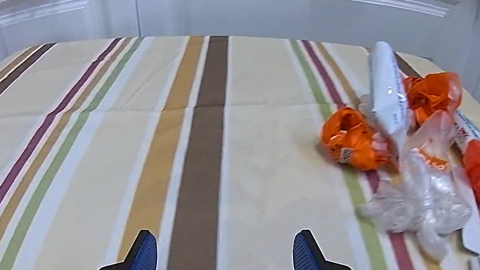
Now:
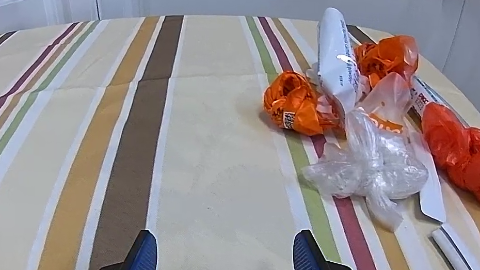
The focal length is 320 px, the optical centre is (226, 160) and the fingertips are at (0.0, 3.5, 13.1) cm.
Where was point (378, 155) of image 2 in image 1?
[430, 194]
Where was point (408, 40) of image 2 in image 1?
[452, 76]
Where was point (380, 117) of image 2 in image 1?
[427, 154]
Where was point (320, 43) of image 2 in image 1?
[372, 78]
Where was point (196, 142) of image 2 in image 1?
[257, 174]
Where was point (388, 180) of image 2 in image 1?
[437, 217]
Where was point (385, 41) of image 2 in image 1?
[432, 76]
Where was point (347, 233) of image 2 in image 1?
[399, 264]
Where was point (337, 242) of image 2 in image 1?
out of view
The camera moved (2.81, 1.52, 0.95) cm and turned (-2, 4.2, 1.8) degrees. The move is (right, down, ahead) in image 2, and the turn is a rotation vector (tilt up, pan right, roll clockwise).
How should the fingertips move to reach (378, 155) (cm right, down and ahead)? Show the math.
In image 1: (430, 194)
Lens distortion: too large to triangulate
Depth ≈ 18.1 cm
Right of the camera ≈ 9.3 cm
Down from the camera ≈ -0.3 cm
Offset = (right, down, depth) − fingertips = (9.3, -0.3, 18.1) − (0.0, 3.5, 13.1) = (9.3, -3.8, 5.0) cm
Between the fingers? no
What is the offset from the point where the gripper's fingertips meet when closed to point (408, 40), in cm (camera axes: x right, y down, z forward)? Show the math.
In image 1: (452, 76)
Lens distortion: too large to triangulate
Depth ≈ 23.9 cm
Right of the camera ≈ 16.3 cm
Down from the camera ≈ -10.8 cm
Offset = (right, down, depth) − fingertips = (16.3, -10.8, 23.9) − (0.0, 3.5, 13.1) = (16.3, -14.3, 10.8) cm
Between the fingers? no
